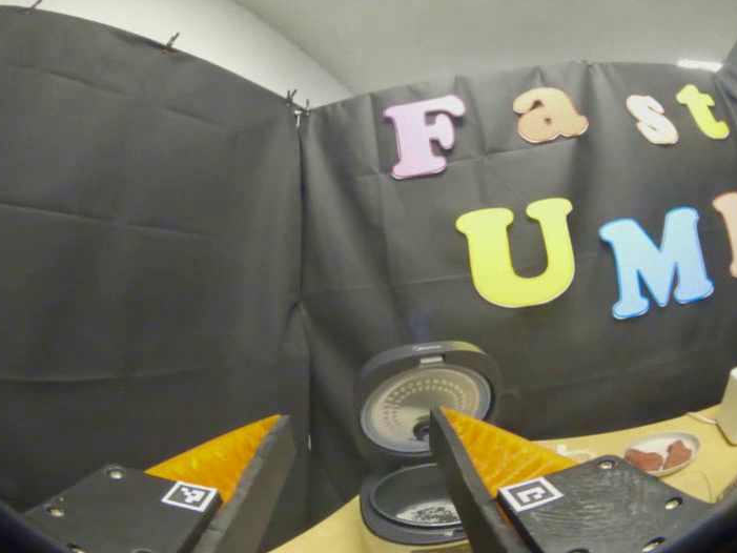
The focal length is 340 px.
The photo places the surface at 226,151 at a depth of 38.3 inches.
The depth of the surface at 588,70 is 33.1 inches.
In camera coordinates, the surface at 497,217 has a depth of 36.9 inches.
